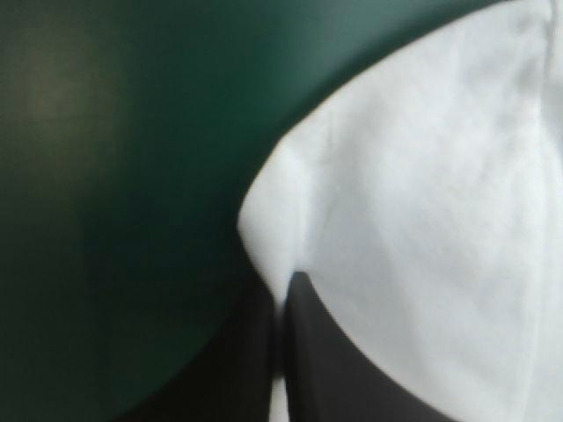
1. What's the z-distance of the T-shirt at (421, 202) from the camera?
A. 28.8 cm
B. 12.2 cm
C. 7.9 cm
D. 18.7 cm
B
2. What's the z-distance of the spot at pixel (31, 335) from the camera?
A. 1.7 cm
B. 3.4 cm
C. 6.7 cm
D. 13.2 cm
D
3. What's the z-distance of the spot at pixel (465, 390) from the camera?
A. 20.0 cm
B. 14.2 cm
B
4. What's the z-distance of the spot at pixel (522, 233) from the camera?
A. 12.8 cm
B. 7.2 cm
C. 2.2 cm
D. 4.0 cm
A
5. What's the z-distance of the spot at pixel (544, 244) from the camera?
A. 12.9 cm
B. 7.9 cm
A
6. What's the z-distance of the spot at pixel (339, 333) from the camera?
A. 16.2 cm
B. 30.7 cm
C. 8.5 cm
C
